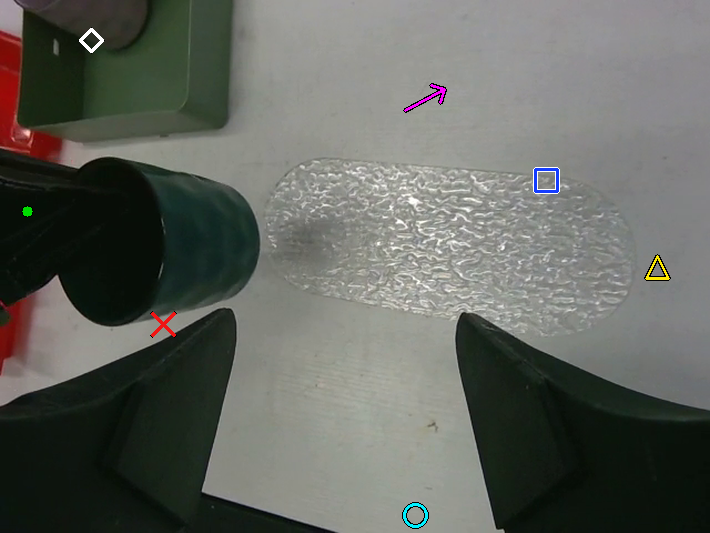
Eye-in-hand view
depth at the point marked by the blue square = 13in
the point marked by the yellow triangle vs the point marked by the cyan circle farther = the point marked by the cyan circle
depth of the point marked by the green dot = 8in
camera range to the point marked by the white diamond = 17in
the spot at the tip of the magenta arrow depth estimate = 14in
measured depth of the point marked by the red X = 17in
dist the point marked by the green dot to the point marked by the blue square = 13in
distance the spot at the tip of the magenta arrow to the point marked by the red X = 13in
